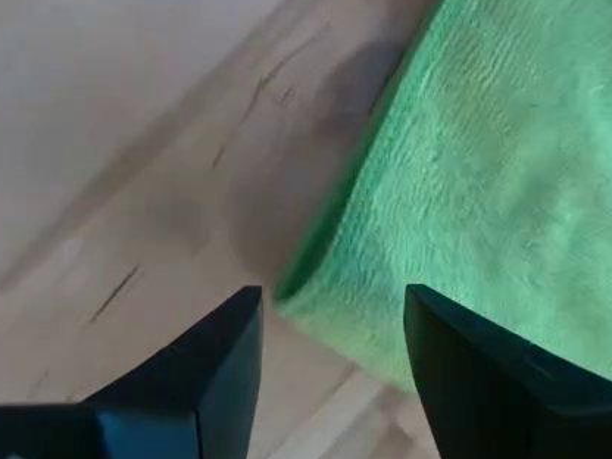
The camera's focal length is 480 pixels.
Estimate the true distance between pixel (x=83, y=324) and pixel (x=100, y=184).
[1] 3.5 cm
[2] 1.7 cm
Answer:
1
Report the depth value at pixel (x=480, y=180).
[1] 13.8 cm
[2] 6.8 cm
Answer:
1
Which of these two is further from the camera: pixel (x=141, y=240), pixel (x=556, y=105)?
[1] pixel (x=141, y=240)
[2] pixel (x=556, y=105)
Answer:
2
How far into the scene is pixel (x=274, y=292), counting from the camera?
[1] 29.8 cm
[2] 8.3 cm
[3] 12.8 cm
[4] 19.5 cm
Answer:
3
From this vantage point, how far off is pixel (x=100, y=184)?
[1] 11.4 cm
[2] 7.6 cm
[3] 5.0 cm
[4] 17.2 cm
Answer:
1
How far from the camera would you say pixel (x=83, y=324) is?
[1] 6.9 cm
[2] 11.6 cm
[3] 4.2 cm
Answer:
2
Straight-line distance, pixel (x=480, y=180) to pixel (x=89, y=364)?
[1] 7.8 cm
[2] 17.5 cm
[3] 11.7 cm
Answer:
3
